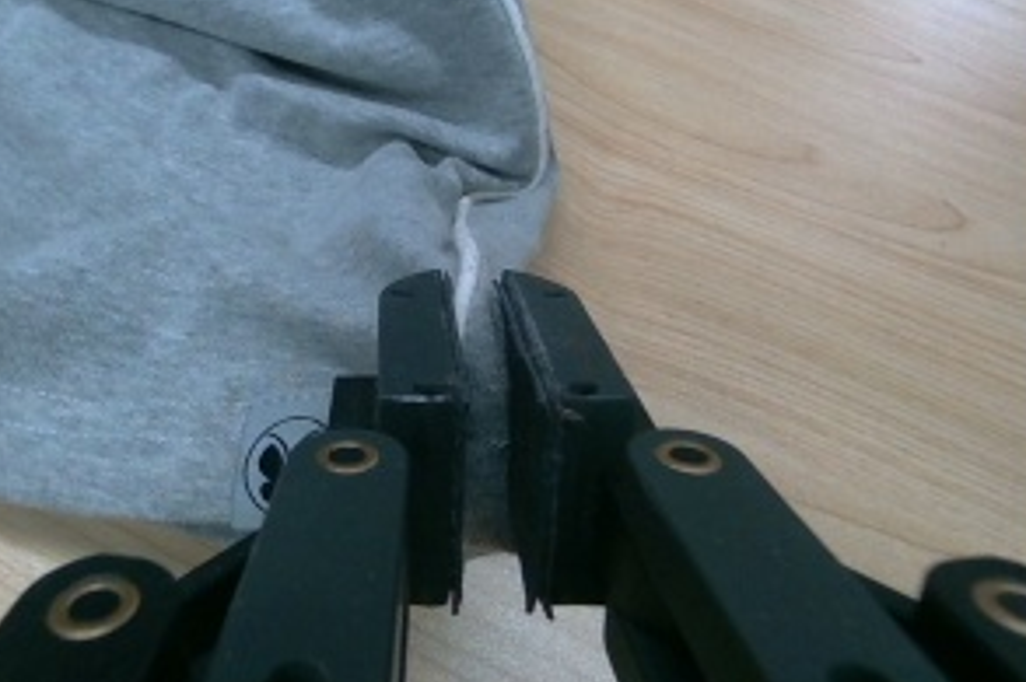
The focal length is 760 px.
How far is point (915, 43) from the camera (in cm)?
24.5
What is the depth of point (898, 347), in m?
0.18
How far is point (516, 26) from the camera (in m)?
0.16
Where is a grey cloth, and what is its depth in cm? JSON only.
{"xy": [92, 113], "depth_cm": 18.6}
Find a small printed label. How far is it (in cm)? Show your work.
Location: (288, 417)
Edge pixels: (231, 505), (301, 396)
Apparent span = √((301 − 231)² + (505 − 396)²) = 130 px
Real span ≈ 2.0 cm
Distance = focal length × real span ÷ apparent span = 760 × 2.0 ÷ 130 = 11.7 cm
